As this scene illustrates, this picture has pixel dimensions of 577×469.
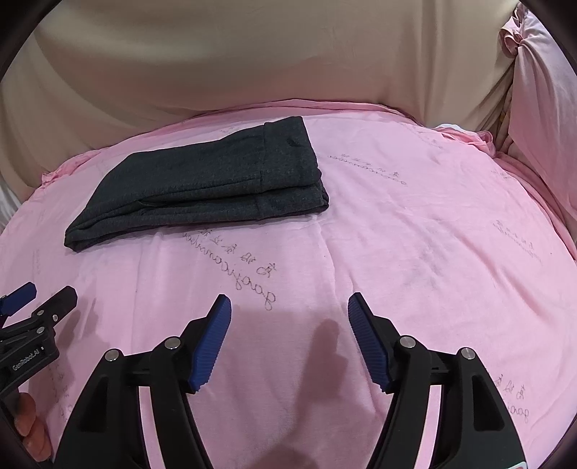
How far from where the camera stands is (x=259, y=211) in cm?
19.3

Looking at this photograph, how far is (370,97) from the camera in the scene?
40.1cm

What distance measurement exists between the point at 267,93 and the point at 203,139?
164mm

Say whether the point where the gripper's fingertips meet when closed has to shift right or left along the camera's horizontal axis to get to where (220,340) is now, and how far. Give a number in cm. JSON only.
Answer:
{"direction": "left", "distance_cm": 3.4}

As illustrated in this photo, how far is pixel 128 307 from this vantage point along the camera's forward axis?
137 millimetres

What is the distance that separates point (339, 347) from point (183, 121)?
0.552 meters

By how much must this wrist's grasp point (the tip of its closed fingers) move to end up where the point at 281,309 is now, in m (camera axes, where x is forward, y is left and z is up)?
(0.012, 0.007, -0.008)

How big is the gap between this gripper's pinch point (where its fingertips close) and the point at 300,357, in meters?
0.033

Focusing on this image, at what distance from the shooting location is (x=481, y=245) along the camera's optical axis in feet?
0.555

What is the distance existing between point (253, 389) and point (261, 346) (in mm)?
28

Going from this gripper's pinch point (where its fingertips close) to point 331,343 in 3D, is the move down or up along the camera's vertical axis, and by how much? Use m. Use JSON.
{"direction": "down", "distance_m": 0.025}

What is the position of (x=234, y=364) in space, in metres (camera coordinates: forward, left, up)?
(0.114, 0.033, -0.072)

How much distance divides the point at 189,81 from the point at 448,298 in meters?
0.529

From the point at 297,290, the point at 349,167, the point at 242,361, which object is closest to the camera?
the point at 242,361

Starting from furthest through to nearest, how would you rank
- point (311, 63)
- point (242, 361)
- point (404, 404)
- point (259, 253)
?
point (311, 63)
point (259, 253)
point (242, 361)
point (404, 404)

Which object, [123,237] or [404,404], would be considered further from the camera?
[123,237]

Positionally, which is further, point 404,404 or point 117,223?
point 117,223

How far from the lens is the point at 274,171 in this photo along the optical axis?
7.58 inches

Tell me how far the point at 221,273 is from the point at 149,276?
0.213 feet

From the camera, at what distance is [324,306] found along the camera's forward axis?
142mm

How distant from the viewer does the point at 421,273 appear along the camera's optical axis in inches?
6.12

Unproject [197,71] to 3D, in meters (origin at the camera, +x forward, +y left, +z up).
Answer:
(0.312, 0.181, 0.330)

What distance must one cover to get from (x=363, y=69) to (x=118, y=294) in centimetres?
51.7

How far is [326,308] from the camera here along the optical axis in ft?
0.461

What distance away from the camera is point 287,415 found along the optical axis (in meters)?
0.092

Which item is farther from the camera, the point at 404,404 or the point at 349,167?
the point at 349,167

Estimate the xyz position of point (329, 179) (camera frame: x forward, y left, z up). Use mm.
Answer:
(255, -46, 73)
